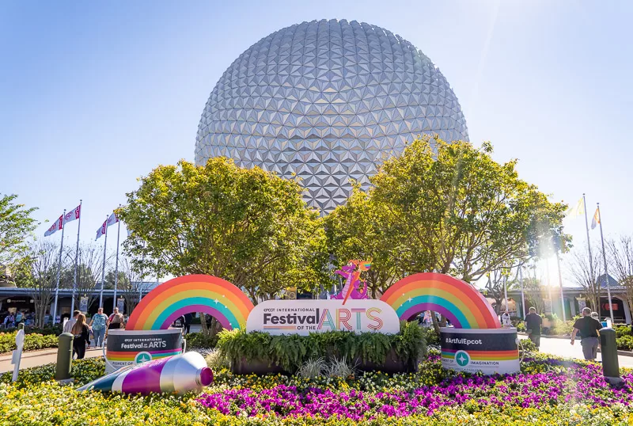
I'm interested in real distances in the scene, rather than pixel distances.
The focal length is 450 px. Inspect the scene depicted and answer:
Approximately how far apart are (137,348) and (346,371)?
654 centimetres

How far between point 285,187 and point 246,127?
19722 millimetres

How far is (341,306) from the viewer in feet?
46.4

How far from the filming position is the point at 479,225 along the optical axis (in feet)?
70.8

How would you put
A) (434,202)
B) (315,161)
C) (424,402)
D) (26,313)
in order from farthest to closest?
1. (26,313)
2. (315,161)
3. (434,202)
4. (424,402)

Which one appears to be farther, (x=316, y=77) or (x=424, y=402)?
(x=316, y=77)

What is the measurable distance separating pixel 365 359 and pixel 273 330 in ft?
9.96

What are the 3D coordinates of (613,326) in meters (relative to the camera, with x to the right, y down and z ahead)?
(19.73, 7.54, 29.97)

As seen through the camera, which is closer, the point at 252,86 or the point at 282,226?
the point at 282,226

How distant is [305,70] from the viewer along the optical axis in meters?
44.9

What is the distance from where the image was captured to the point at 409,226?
22781 millimetres

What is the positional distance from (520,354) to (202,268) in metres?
15.7

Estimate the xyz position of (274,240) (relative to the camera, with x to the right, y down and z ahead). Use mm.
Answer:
(-2170, 1426, 23578)

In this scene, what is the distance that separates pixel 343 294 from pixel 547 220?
38.2 ft

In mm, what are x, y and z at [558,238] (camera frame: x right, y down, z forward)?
(11767, 1252, 21969)

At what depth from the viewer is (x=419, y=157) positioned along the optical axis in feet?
73.5

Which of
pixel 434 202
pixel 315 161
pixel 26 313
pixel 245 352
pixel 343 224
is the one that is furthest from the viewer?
pixel 26 313

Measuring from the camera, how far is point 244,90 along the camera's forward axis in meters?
45.8

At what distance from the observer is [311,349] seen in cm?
1288

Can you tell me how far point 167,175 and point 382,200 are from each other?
11295 mm

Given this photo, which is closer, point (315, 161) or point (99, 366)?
point (99, 366)

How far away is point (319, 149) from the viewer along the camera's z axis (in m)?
41.7

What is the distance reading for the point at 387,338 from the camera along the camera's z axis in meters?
13.0
